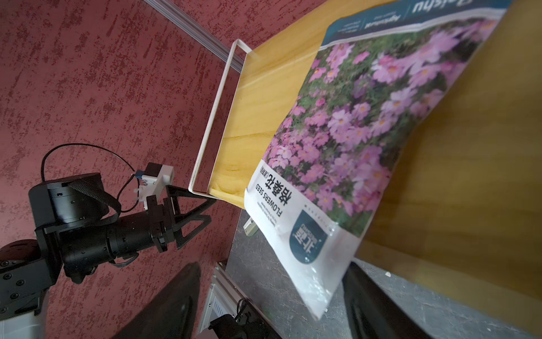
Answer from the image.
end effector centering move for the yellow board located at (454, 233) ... 7.5 cm to the right, then 3.0 cm up
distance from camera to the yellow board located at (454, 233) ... 7.7 cm
